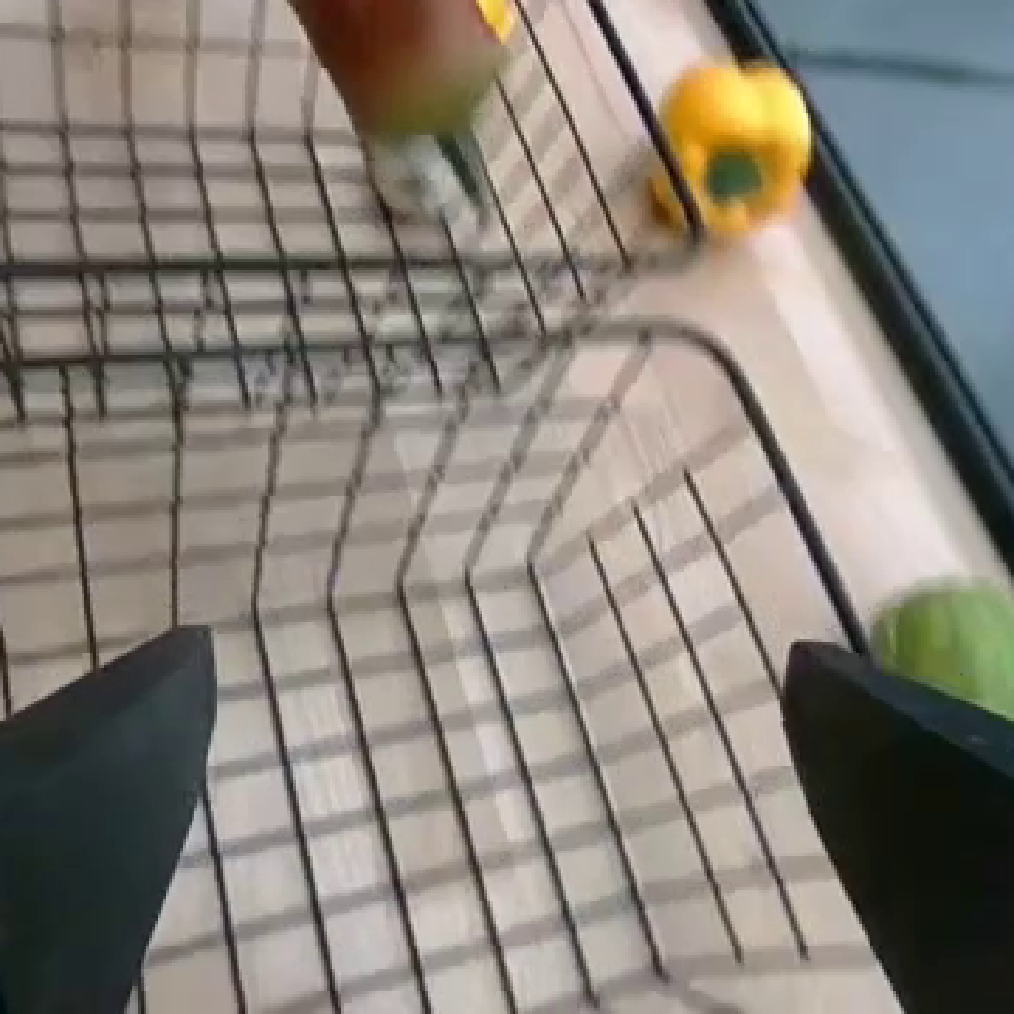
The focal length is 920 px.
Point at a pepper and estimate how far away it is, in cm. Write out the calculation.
Position in the image: (736, 111)
Edge pixels: (708, 65), (777, 213)
Apparent size = sqrt((777 - 708)**2 + (213 - 65)**2) = 163 px
Real size ~ 8.2 cm
Depth = focal length * real size / apparent size = 920 * 8.2 / 163 = 46.3 cm
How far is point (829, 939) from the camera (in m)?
0.342
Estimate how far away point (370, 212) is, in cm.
43.9
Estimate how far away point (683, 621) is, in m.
0.358
